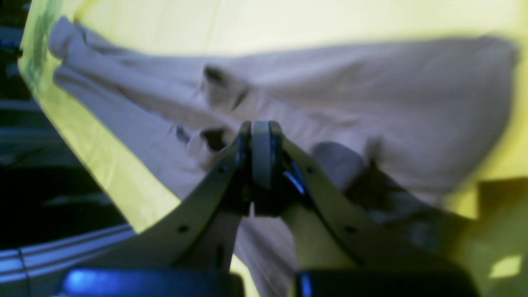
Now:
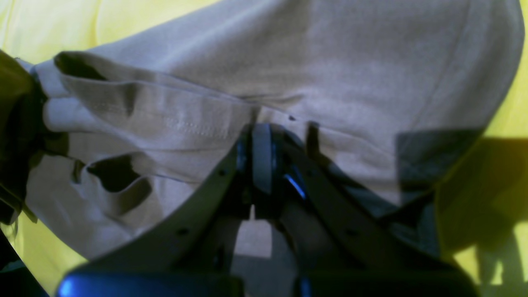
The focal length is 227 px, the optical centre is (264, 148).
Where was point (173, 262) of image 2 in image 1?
on the gripper
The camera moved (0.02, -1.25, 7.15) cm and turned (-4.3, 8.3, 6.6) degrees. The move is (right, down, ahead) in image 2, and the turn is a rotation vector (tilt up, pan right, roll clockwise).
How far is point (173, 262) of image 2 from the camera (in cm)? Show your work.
Same point in image 1: it moves with the camera, so can't triangulate
Depth ~ 4.7 cm
